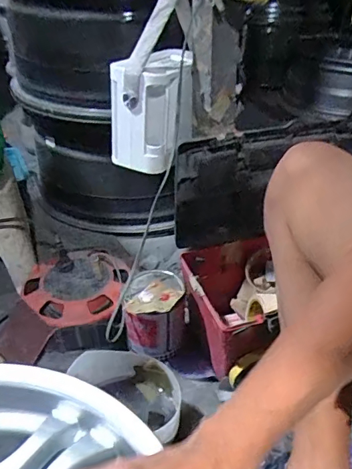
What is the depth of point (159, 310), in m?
0.739
